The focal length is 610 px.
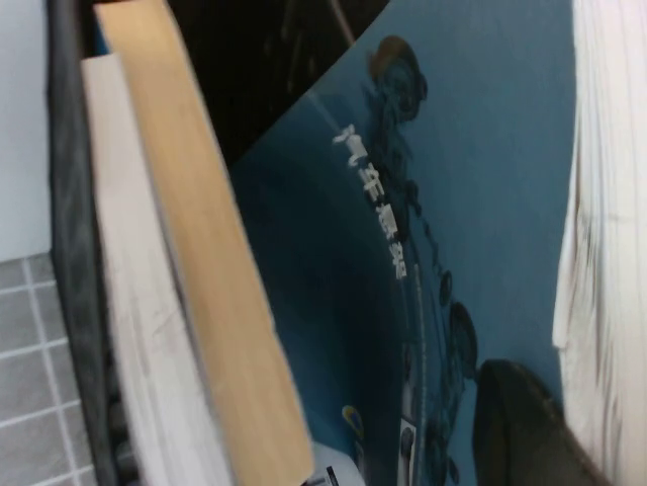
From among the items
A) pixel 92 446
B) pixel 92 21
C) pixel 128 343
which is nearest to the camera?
pixel 128 343

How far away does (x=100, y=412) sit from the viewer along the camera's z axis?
275 millimetres

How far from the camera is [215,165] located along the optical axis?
19.4 cm

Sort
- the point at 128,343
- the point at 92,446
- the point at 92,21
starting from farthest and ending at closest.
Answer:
the point at 92,446 > the point at 92,21 > the point at 128,343

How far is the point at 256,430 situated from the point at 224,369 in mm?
18

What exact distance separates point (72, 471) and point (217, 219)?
0.259m

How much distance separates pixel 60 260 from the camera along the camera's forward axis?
364mm

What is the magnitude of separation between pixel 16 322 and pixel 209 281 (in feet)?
0.904

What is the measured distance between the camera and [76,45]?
7.13 inches

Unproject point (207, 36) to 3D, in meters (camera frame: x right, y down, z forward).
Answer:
(-0.045, -0.086, 0.248)

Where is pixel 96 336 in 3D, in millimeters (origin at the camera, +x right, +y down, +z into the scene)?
(-87, 33, 240)

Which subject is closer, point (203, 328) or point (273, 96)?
point (203, 328)

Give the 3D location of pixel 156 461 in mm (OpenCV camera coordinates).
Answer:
(-38, 49, 143)

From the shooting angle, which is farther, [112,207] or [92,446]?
[92,446]

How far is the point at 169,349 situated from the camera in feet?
0.509

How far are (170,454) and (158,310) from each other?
0.036 m

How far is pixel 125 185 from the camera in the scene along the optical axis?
170 millimetres

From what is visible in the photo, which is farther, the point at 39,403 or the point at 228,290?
the point at 39,403

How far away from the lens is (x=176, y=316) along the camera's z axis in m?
0.160

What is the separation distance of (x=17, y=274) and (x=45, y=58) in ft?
0.675

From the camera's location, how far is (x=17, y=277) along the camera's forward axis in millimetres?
407

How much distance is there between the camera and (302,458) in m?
0.165

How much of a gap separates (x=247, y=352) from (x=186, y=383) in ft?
0.071
